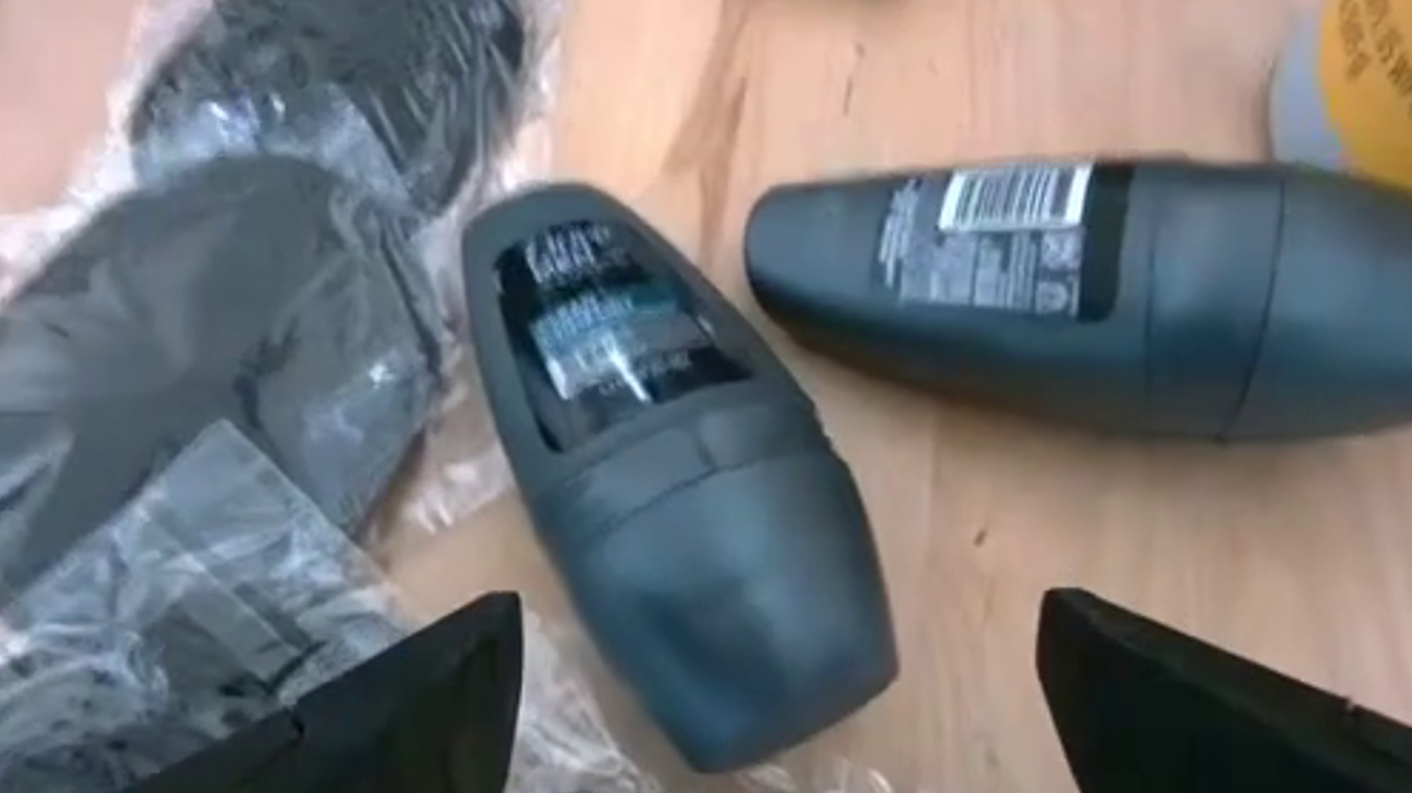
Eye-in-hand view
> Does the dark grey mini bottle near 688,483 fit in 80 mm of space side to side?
yes
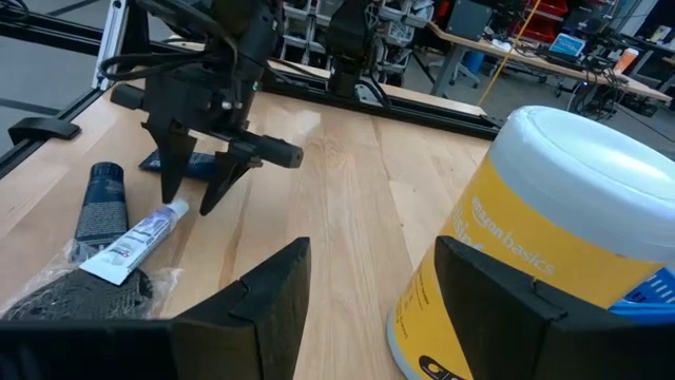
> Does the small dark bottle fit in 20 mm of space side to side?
no
